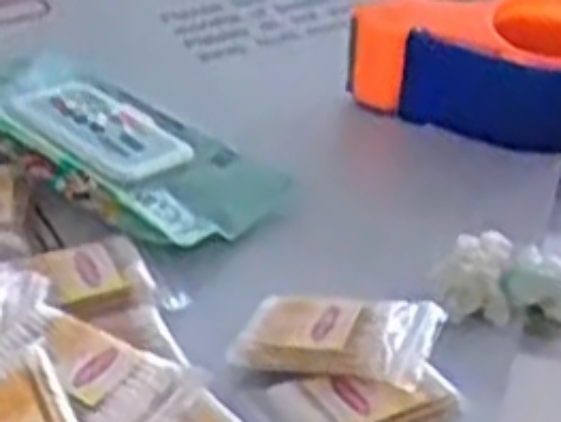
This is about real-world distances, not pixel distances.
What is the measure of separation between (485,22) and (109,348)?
1.079 ft

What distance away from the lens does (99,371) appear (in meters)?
0.594

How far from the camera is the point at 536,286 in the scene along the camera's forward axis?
67.5 cm

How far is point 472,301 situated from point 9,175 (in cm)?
25.9

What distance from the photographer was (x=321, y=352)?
0.615 metres

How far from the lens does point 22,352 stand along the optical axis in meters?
0.574

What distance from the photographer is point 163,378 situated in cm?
59.9

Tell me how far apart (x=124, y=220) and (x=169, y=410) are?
5.65 inches

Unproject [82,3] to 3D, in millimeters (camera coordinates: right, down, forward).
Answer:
(-134, -140, 929)

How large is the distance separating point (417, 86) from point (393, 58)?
23 mm

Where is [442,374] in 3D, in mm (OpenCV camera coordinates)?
(75, 75, 619)

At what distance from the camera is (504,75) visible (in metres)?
0.791

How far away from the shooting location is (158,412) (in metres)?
0.588

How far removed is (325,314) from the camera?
2.097 feet

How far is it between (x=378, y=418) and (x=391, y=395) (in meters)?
0.012

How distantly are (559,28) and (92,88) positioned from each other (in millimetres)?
279

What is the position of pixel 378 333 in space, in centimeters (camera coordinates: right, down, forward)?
(4.5, 5.7, 62.3)

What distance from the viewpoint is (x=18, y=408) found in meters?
0.561
